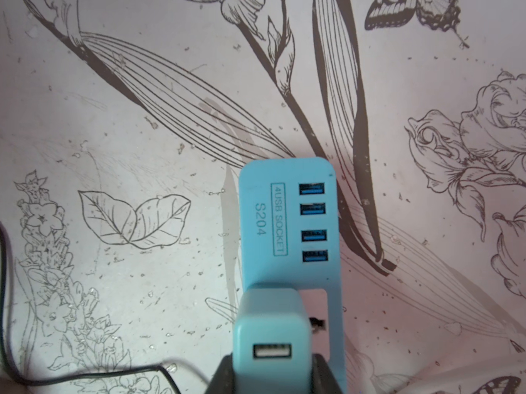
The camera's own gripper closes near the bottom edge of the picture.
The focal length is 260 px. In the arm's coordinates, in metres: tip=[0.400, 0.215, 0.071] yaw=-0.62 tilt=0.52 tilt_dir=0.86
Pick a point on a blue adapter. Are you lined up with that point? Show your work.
Blue adapter: pixel (271, 329)
Spot straight below the gripper: (273, 371)
Offset right in the picture ≈ -0.002 m
Offset up in the picture ≈ 0.018 m
Picture right, in the arm's axes = (cos(yaw), sin(yaw)) = (cos(-0.62), sin(-0.62)) = (0.814, -0.581)
Picture up, in the arm's axes = (-sin(yaw), cos(yaw)) = (0.581, 0.814)
Move = offset right × picture right + offset up × picture up = -0.002 × (0.814, -0.581) + 0.018 × (0.581, 0.814) = (0.009, 0.016) m
New position = tip + move = (0.400, 0.215) + (0.009, 0.016) = (0.409, 0.231) m
Length of the move = √(0.009² + 0.016²) = 0.018 m
Lined up (within 0.02 m)? 0.018 < 0.02, so yes
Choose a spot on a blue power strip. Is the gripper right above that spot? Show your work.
Blue power strip: pixel (289, 229)
Spot straight below the gripper: (273, 371)
Offset right in the picture ≈ 0.008 m
Offset up in the picture ≈ 0.050 m
Picture right, in the arm's axes = (cos(yaw), sin(yaw)) = (cos(-0.62), sin(-0.62)) = (0.814, -0.581)
Picture up, in the arm's axes = (-sin(yaw), cos(yaw)) = (0.581, 0.814)
Move = offset right × picture right + offset up × picture up = 0.008 × (0.814, -0.581) + 0.050 × (0.581, 0.814) = (0.036, 0.036) m
New position = tip + move = (0.400, 0.215) + (0.036, 0.036) = (0.436, 0.251) m
Length of the move = √(0.036² + 0.036²) = 0.051 m
Lined up (within 0.02 m)? 0.051 ≥ 0.02, so no
